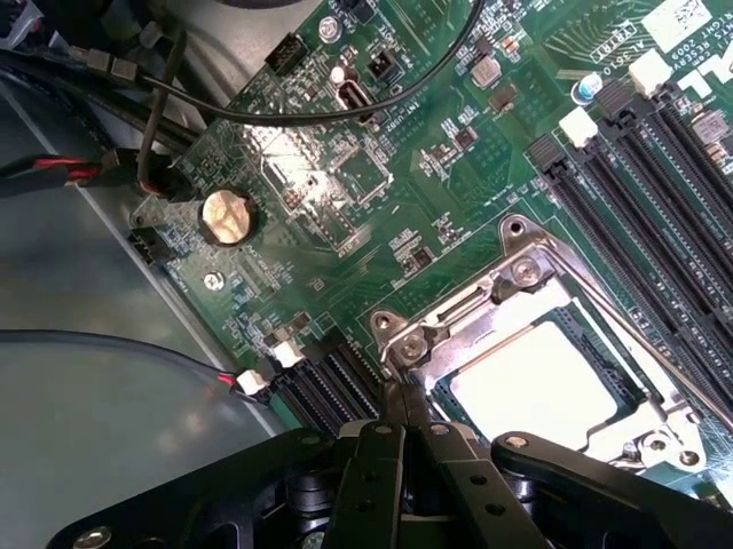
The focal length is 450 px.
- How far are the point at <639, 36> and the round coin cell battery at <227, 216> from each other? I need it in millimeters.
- Approximately 143 millimeters.
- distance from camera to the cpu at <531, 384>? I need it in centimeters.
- Approximately 14.9 centimeters.
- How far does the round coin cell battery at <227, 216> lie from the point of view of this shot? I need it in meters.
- Approximately 0.168 meters.
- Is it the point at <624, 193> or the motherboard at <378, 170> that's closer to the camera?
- The point at <624, 193>.
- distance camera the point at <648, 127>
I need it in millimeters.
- Approximately 127 millimeters.
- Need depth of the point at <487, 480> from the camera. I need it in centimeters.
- Approximately 8.7 centimeters.
